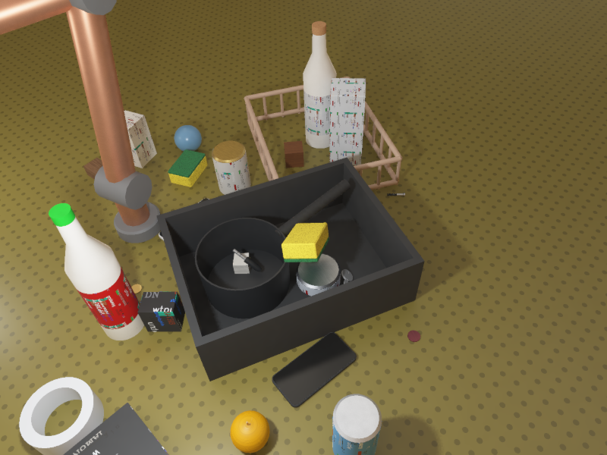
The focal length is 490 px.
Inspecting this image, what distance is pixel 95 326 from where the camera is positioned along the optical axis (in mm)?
914

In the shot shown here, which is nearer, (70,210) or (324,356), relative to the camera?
(70,210)

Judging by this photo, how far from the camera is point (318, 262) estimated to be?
3.103 ft

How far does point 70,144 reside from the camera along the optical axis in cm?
128.3

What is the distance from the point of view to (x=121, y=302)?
2.711 feet

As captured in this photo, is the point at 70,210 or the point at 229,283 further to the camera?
the point at 229,283

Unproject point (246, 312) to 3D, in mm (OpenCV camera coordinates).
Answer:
(-104, 153, 892)

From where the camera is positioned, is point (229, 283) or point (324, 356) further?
point (229, 283)

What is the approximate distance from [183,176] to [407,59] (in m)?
0.803

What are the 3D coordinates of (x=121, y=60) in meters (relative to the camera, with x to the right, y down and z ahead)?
(-0.580, -0.531, 1.563)

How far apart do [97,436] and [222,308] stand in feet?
0.923

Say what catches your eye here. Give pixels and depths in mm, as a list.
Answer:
- box [347, 118]: 1088 mm
- ball [187, 138]: 1194 mm
- sponge [187, 167]: 1147 mm
- can [318, 275]: 926 mm

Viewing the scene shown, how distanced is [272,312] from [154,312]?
0.728 feet

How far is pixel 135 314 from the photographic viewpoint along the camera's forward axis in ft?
2.864

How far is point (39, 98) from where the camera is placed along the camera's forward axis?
1435mm

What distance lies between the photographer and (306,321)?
82.0 cm

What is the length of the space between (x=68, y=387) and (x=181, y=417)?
18.6 centimetres

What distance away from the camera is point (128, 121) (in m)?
1.143
